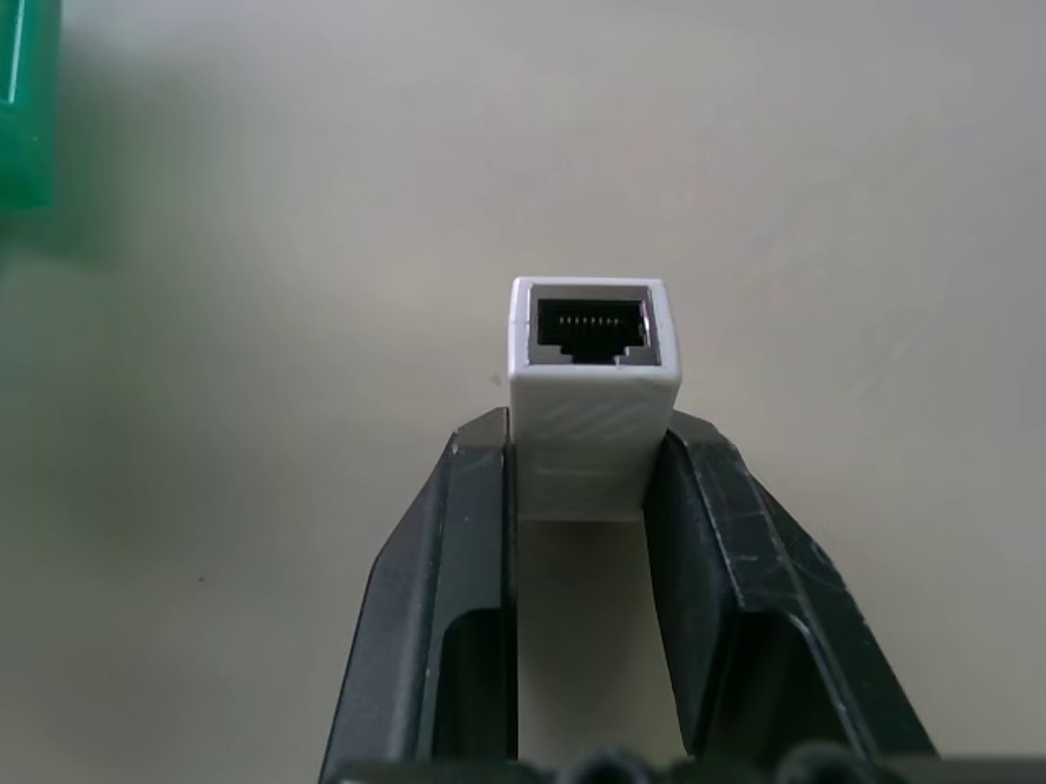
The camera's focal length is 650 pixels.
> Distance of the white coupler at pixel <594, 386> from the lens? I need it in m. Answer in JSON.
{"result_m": 0.076}
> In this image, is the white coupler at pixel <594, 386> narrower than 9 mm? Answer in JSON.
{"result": false}
